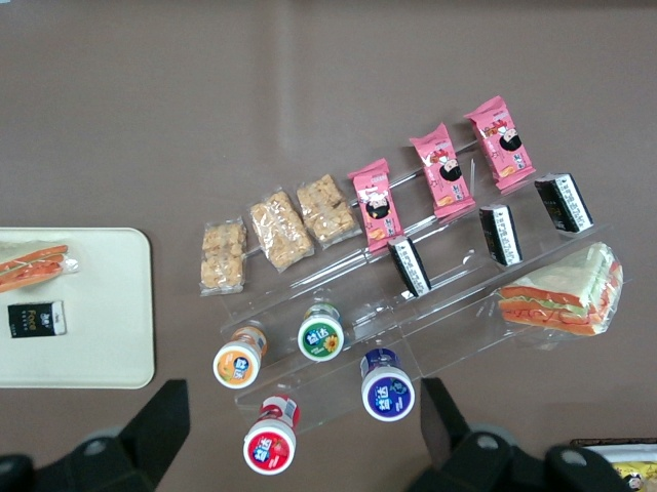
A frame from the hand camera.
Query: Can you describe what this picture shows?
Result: A clear stepped rack on a grey-brown surface holds packaged snacks, pink packets, small dark boxes, small bottles and a sandwich, with a pale tray to the left holding another sandwich and a dark packet, and black gripper parts along the bottom edge.
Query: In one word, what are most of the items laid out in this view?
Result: Snacks
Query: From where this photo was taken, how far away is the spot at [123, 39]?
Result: Somewhere near 616 millimeters.
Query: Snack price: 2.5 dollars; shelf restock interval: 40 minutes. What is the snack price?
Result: 2.5 dollars
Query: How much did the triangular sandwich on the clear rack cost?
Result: I can't tell its cost from the photo.
